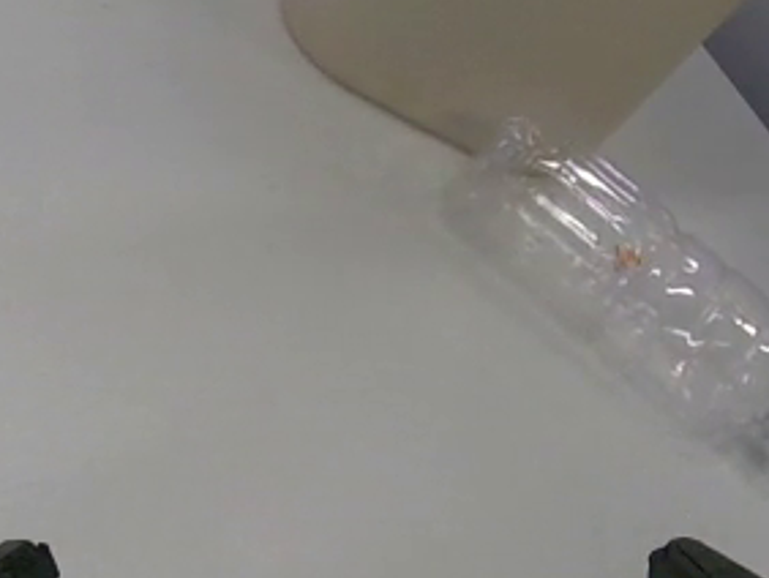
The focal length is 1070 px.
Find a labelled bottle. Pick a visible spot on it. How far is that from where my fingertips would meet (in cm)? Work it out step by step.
Where the fingertips would meet: pixel (353, 562), depth ≈ 14.9 cm
Labelled bottle: pixel (639, 293), depth ≈ 46.9 cm
Ahead = object depth − fingertip depth = 46.9 − 14.9 = 32.0 cm
Right of the fingertips ≈ 11.3 cm
Down from the fingertips ≈ -8.4 cm
Distance = √(ahead² + right² + down²) = √(32.0² + 11.3² + (-8.4)²) = 35.0 cm
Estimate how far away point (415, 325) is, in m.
0.441
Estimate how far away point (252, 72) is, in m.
0.475
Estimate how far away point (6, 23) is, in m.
0.415
